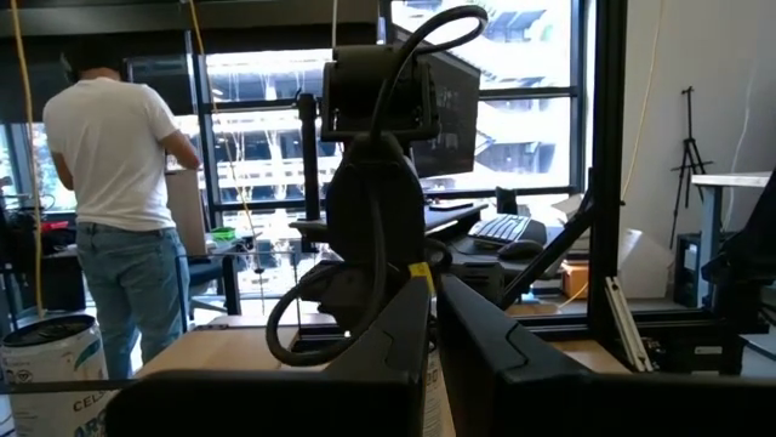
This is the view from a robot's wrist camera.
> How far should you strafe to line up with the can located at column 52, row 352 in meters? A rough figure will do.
left 0.25 meters
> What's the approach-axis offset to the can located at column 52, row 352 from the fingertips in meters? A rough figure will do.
0.13 meters
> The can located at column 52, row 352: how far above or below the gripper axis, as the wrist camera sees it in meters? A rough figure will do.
down 0.13 meters
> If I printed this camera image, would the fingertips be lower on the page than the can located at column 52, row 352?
no
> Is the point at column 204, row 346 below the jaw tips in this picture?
yes
